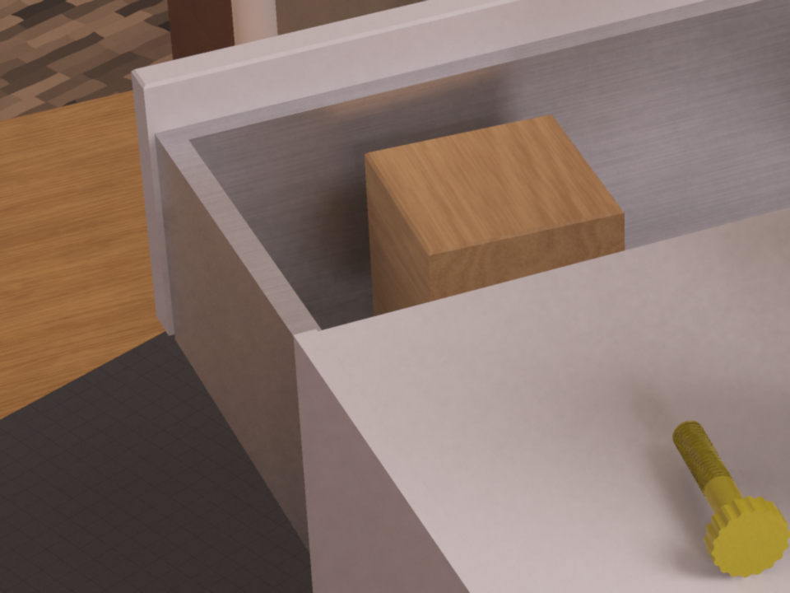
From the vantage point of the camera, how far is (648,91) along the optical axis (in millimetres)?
1053

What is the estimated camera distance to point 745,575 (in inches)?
30.35

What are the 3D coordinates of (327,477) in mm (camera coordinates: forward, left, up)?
(865, 18, -47)

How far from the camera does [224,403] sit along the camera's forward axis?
3.287 ft

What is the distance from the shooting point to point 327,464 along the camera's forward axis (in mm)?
862

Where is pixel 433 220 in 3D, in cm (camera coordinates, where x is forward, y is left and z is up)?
(97.4, -1.1, 2.2)

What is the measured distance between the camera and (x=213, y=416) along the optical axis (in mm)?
1362

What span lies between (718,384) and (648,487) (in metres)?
0.046

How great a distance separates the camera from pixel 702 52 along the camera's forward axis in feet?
3.456

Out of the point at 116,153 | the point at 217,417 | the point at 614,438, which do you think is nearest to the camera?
the point at 614,438

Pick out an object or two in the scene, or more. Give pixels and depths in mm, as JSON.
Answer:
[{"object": "bolt", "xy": [736, 518], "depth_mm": 761}]

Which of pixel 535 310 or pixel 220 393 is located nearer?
pixel 535 310

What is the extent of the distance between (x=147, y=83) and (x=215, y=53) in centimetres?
2.5

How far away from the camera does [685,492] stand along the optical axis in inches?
31.48

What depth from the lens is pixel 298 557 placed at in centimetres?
128.2

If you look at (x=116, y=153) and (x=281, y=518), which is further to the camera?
(x=116, y=153)

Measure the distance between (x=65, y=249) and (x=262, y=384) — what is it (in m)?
1.057

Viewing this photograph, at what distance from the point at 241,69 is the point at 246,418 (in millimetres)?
106
